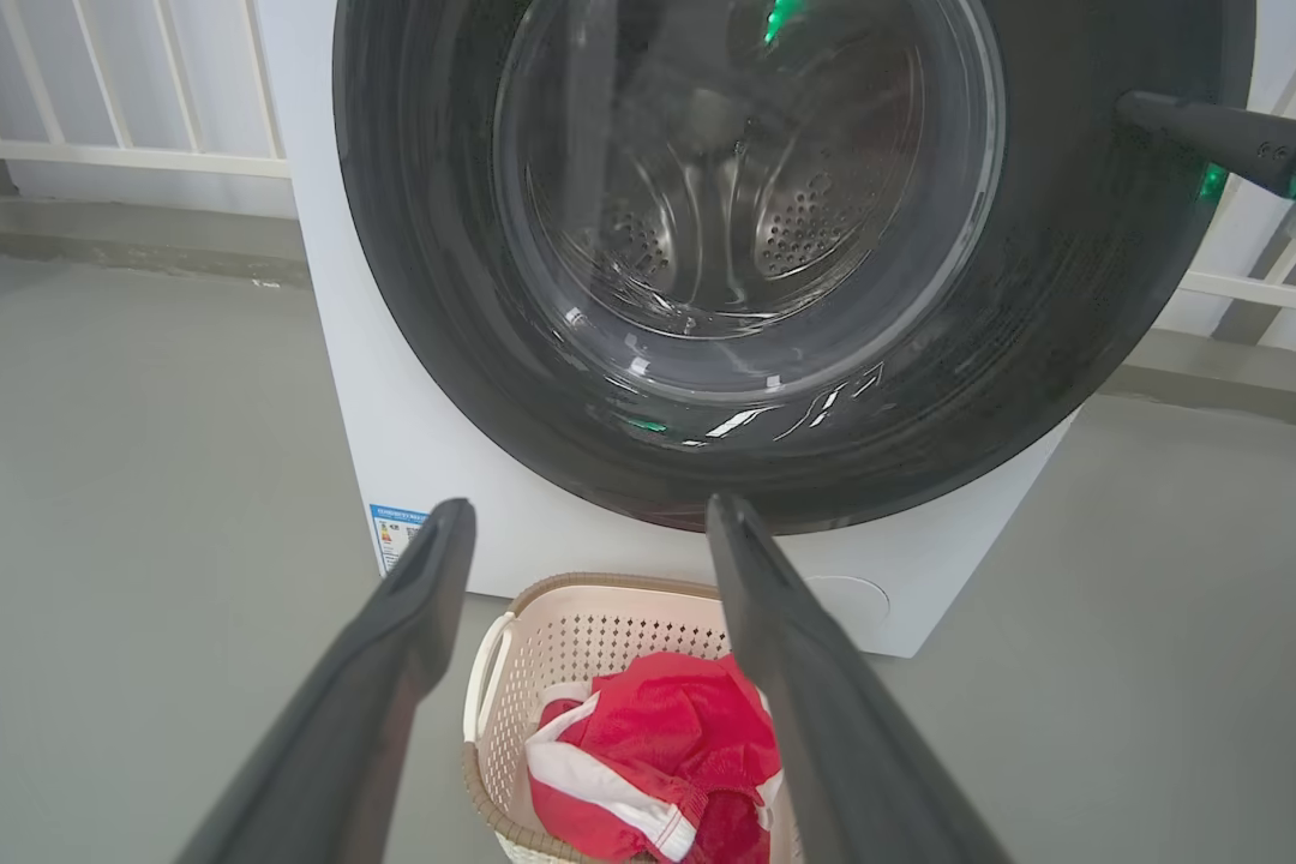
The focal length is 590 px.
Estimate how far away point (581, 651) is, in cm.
56.6
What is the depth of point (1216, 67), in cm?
26.1
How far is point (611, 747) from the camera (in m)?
0.44
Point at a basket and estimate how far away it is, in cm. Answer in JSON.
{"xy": [593, 619], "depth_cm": 55.6}
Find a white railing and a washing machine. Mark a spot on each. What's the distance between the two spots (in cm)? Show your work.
White railing: at (268, 163), depth ~ 121.4 cm
Washing machine: at (753, 247), depth ~ 42.8 cm
Offset in the image plane ~ 93.4 cm
Depth offset = 121.4 - 42.8 = 78.6 cm
Distance = sqrt(offset in the image plane**2 + depth offset**2) = sqrt(93.4**2 + 78.6**2) = 122.1 cm
